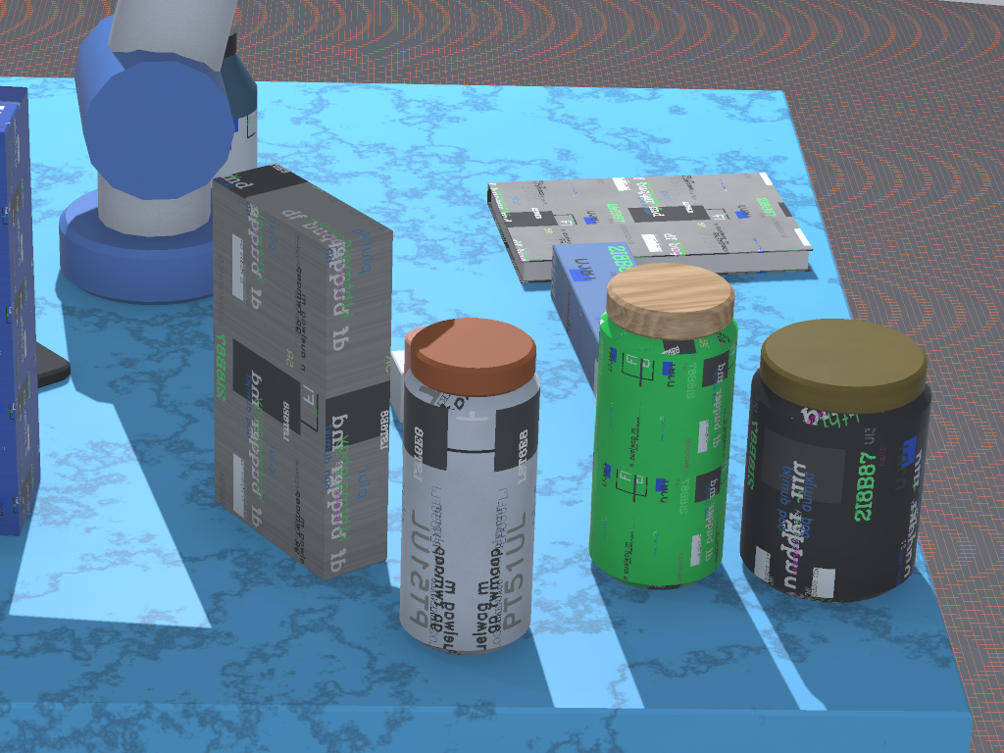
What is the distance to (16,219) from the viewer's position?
1.621 metres

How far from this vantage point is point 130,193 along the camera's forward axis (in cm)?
190.5

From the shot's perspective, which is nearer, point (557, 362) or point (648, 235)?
point (557, 362)

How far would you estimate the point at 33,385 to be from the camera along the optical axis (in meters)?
1.695

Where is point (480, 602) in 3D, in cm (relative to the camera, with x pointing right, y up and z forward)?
(-1.0, -10.7, 156.6)

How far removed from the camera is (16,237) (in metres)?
1.623

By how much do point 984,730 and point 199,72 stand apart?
1362 millimetres

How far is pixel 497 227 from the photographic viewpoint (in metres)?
2.049

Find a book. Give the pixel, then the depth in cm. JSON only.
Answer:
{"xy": [652, 222], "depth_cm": 202.9}

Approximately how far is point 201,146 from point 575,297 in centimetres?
23.2

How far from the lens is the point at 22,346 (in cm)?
165.5

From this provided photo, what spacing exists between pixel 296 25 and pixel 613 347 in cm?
306.6

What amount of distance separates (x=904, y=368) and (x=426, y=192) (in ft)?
1.828

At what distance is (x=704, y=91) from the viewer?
227.4 cm

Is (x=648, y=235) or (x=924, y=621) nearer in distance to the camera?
(x=924, y=621)

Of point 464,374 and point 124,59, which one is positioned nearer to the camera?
point 464,374

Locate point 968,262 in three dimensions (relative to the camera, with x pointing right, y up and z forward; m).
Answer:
(0.556, 0.136, 3.943)

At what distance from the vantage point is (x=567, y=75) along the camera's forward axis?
4464mm
